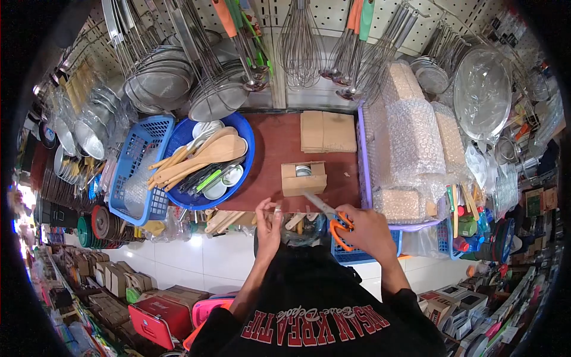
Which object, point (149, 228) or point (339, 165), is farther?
point (149, 228)

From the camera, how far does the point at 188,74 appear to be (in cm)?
29.7

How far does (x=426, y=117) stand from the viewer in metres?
0.297

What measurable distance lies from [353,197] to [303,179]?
0.708ft

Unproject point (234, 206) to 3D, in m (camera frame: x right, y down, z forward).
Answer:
(-0.195, 0.090, 0.588)

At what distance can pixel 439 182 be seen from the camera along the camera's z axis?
37.1 centimetres

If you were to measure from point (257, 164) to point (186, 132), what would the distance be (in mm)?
319

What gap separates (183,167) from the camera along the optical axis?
48.9cm

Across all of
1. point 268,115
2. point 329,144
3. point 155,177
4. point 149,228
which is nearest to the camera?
point 155,177

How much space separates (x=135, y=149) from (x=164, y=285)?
136.4 cm

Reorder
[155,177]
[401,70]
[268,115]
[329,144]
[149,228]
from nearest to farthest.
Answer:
1. [401,70]
2. [155,177]
3. [329,144]
4. [268,115]
5. [149,228]

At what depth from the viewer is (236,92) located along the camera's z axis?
1.261ft

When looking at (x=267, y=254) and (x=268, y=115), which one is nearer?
(x=267, y=254)

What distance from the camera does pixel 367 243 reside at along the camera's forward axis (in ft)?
1.008

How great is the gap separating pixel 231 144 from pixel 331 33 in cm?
45.7

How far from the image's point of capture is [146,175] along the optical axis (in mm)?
577

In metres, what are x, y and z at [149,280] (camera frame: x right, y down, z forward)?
(-1.440, 1.013, 1.197)

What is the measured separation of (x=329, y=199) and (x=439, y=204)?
401 mm

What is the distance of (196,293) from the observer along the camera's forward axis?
3.861 feet

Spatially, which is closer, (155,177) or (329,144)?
(155,177)

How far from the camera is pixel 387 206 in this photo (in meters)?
0.438

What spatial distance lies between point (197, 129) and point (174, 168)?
170mm

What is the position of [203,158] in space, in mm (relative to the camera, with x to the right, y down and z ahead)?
(-280, -69, 524)
